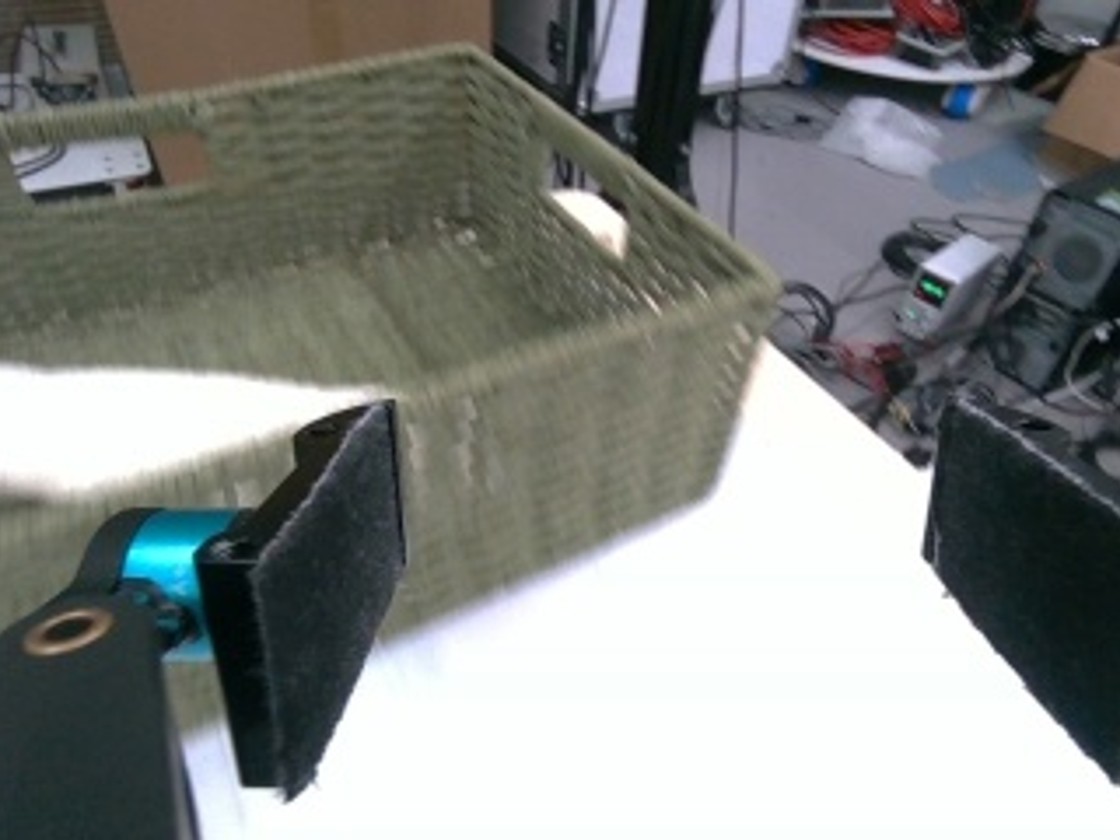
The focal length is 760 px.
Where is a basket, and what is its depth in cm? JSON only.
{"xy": [369, 257], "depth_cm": 46.2}
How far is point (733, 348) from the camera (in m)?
0.28
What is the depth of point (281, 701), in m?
0.07
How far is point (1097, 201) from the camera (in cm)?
125.8
